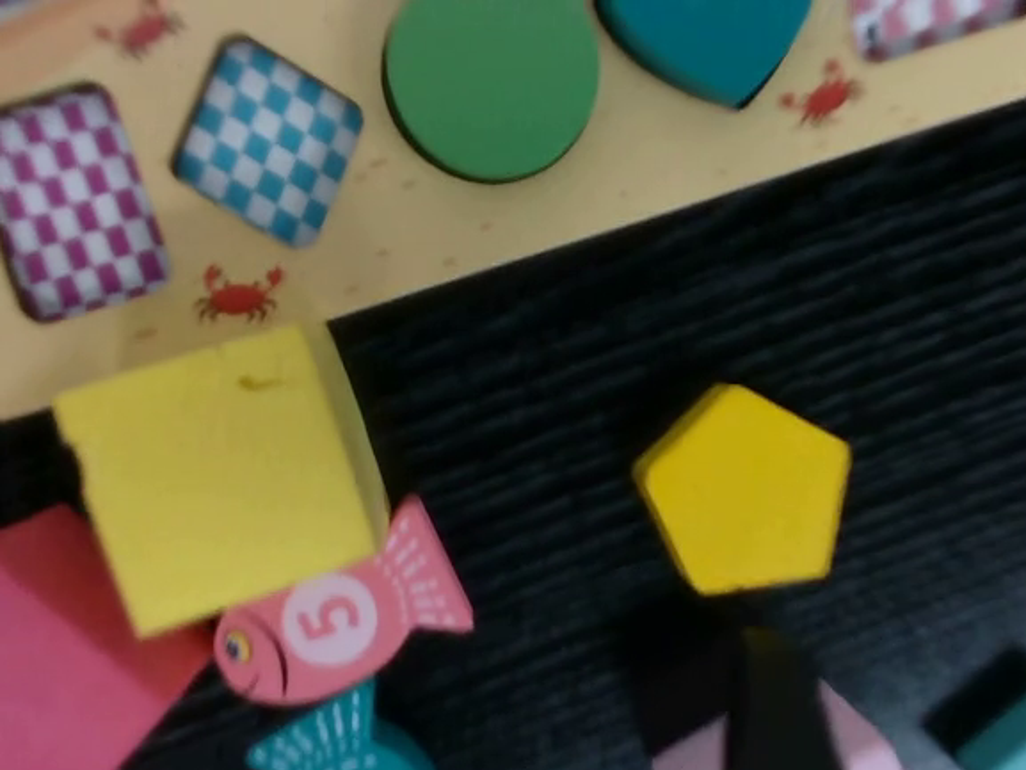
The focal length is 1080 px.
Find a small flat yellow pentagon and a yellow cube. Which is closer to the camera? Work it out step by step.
Small flat yellow pentagon: pixel (744, 489), depth ≈ 17.9 cm
Yellow cube: pixel (214, 472), depth ≈ 14.9 cm
Comparison: 14.9 < 17.9
Closer to the camera: yellow cube
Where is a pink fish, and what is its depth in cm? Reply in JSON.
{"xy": [340, 614], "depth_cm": 17.4}
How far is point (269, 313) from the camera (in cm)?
17.4
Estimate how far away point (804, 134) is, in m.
0.183
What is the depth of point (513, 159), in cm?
17.1
